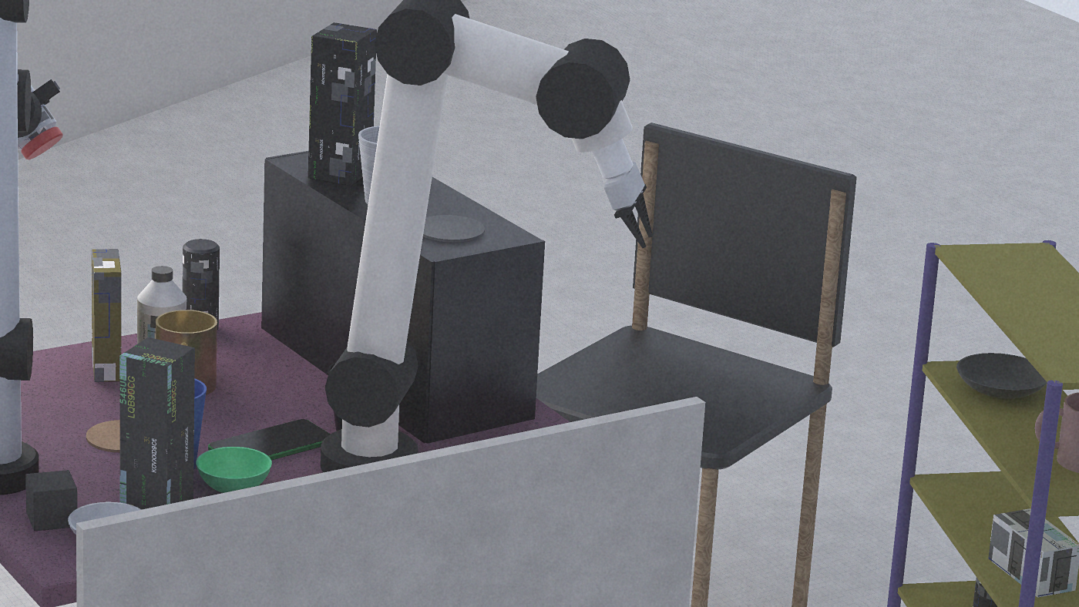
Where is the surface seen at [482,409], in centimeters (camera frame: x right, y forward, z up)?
(-7.8, 404.3, -14.4)

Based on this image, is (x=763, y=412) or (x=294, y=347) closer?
(x=294, y=347)

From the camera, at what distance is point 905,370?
21.390 feet

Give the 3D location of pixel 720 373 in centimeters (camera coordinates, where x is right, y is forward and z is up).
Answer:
(32.1, 527.3, -12.5)

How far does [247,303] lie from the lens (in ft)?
21.91

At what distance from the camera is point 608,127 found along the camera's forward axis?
3.65m

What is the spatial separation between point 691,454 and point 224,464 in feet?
2.00

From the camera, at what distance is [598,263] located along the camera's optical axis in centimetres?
702.5

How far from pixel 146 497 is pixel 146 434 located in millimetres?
88

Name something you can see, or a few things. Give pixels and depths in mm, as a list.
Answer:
- cube [50, 499]: 3696 mm
- box [340, 101]: 4128 mm

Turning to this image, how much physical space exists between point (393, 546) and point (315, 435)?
0.40 m

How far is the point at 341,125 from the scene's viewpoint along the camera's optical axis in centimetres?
414.0

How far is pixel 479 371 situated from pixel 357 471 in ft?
1.57

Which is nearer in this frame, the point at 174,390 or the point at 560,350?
the point at 174,390

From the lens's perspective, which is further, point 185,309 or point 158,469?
point 185,309

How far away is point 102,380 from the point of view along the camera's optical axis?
13.585 ft

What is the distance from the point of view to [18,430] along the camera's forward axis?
3805 millimetres

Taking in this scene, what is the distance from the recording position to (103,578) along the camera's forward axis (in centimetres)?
342.8
